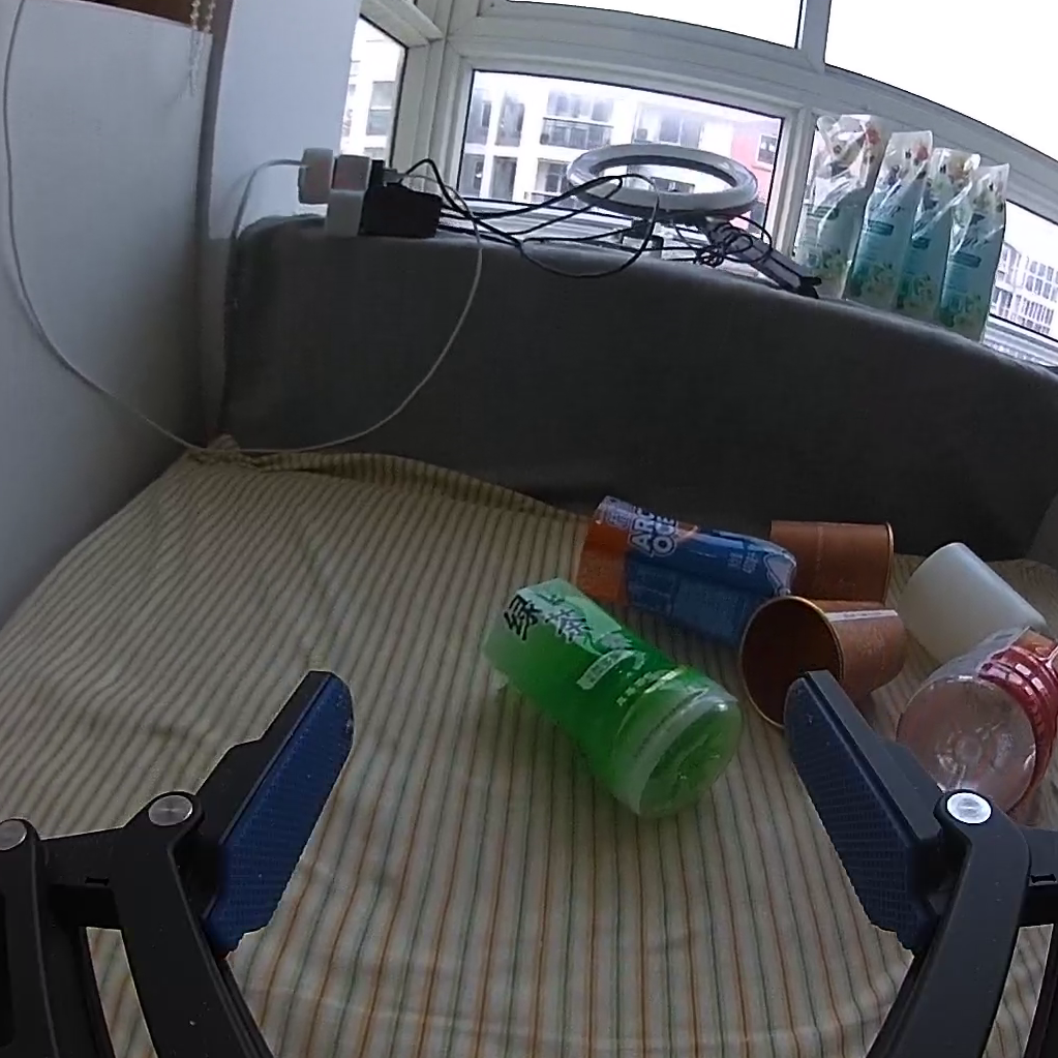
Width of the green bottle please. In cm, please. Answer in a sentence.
It's about 5.2 cm across.
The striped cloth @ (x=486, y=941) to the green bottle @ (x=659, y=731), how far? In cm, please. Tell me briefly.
~10.4 cm
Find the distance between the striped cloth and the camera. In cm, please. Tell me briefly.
Roughly 19.0 cm.
